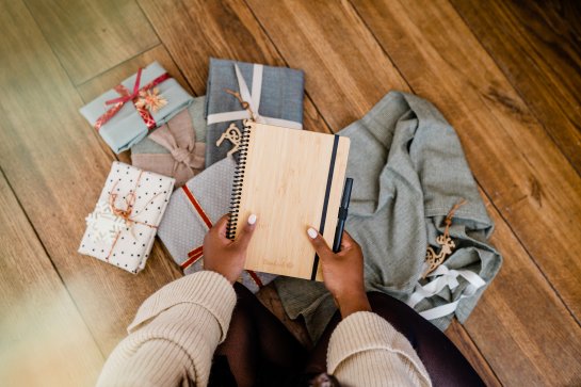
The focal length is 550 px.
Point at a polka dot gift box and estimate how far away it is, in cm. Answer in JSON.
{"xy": [127, 216], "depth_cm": 95.3}
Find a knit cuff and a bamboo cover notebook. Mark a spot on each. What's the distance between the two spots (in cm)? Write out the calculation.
Knit cuff: at (192, 293), depth ≈ 76.7 cm
Bamboo cover notebook: at (287, 195), depth ≈ 82.8 cm
Difference across the image ≈ 19.0 cm
Depth difference = 82.8 - 76.7 = 6.1 cm
Total distance = √(difference across the image² + depth difference²) = √(19.0² + 6.1²) = 20.0 cm
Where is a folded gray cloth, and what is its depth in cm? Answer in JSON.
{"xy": [407, 215], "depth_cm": 97.9}
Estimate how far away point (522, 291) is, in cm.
102.8
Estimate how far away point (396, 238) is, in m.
0.97
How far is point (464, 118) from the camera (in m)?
1.08
